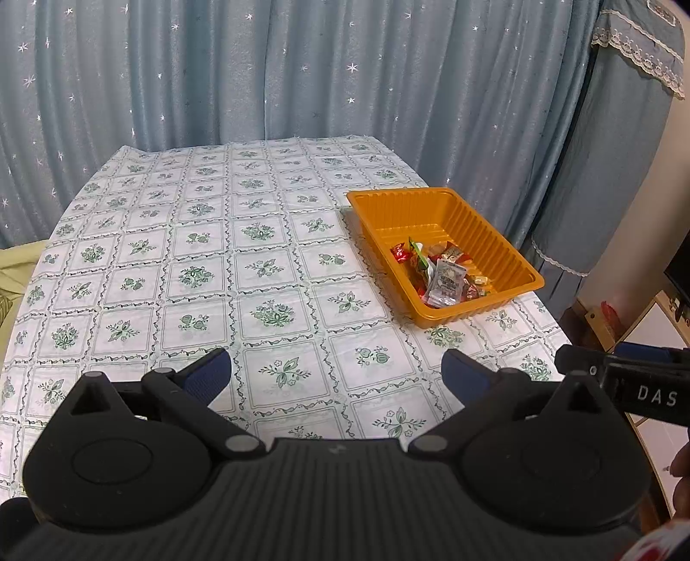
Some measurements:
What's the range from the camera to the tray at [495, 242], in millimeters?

approximately 463 mm

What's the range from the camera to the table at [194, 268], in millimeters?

approximately 444 mm

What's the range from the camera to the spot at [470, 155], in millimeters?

approximately 1182 mm

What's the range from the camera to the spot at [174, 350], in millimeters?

approximately 339 mm

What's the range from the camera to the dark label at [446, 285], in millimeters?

approximately 396 mm

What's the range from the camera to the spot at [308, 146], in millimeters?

approximately 813 mm

